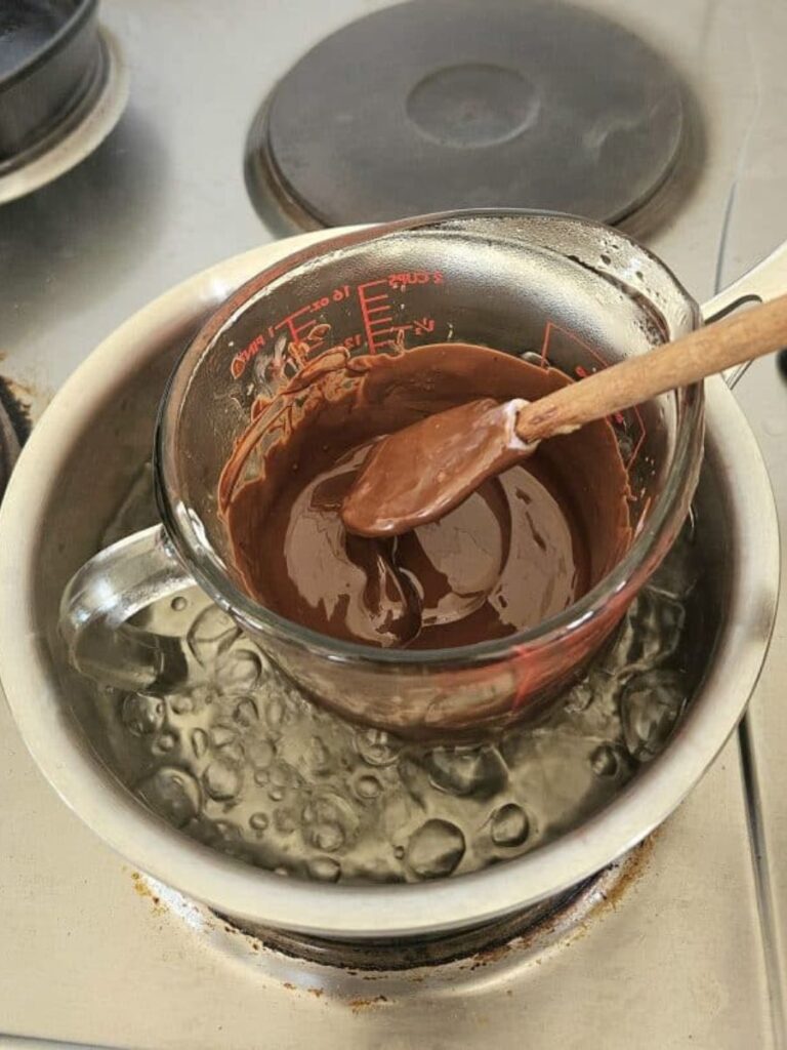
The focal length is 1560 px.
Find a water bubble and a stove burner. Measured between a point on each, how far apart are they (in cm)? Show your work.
Water bubble: pixel (651, 712), depth ≈ 38.9 cm
Stove burner: pixel (466, 942), depth ≈ 37.5 cm
Gap in the image plane ≈ 7.1 cm
Depth gap = 38.9 - 37.5 = 1.4 cm
Straight-line distance = √(gap in the image plane² + depth gap²) = √(7.1² + 1.4²) = 7.2 cm
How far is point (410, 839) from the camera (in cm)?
38.1
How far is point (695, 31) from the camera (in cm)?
53.1
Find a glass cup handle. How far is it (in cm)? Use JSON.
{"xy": [118, 605], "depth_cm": 35.6}
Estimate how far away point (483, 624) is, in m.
0.385
